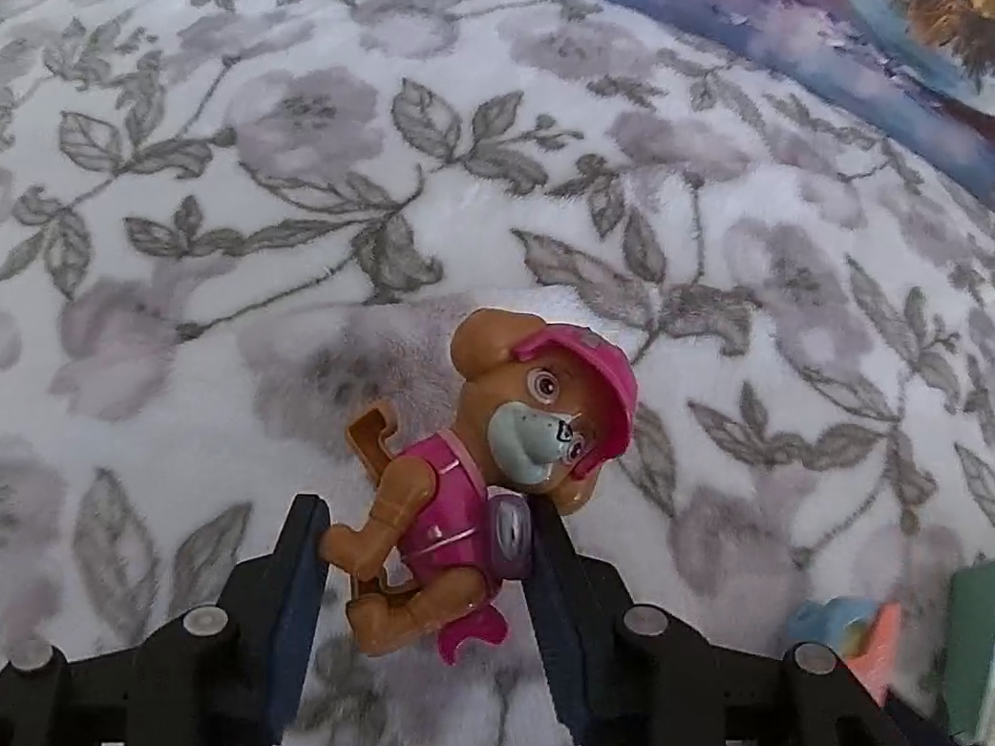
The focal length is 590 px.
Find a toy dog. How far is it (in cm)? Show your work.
Position in the image: (550, 393)
Edge pixels: (356, 639), (561, 323)
Span in the image = √((561 - 356)² + (639 - 323)²) = 377 px
True span ≈ 7.6 cm
Distance from the camera = focal length × true span / span in the image = 590 × 7.6 / 377 = 11.9 cm
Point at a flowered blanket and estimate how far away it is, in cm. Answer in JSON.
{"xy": [19, 346], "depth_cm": 17.1}
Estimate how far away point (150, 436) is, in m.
0.161
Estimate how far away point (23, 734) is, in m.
0.048
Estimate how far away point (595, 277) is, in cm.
19.2
